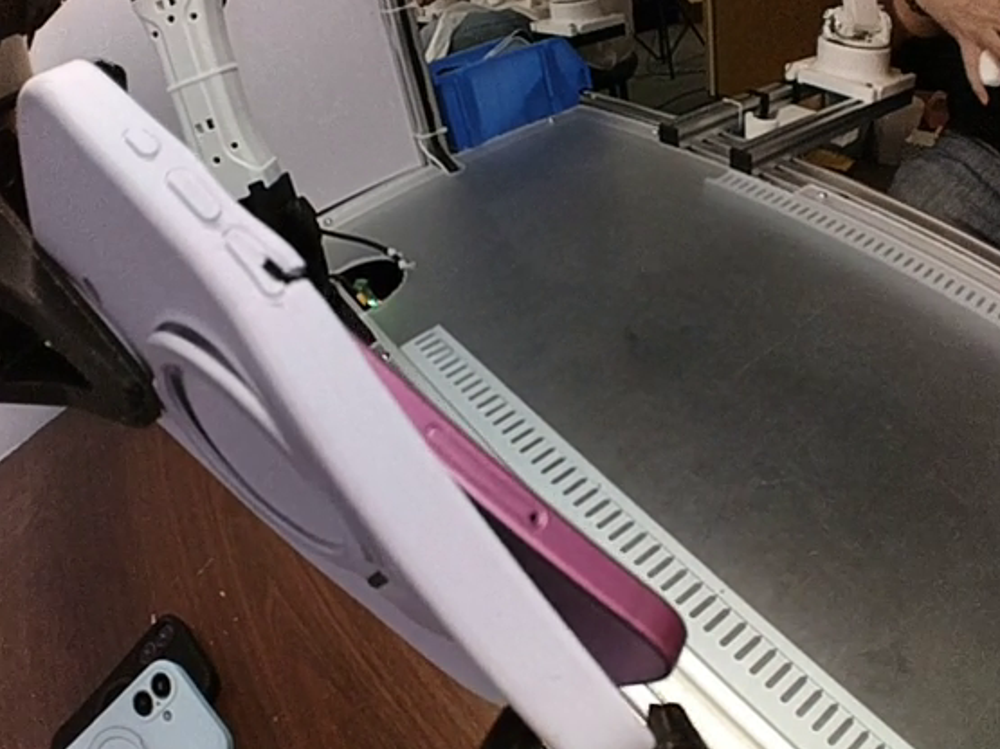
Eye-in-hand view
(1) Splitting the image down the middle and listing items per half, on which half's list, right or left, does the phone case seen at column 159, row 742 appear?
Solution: Left
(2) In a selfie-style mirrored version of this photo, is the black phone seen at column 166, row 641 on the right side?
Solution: Yes
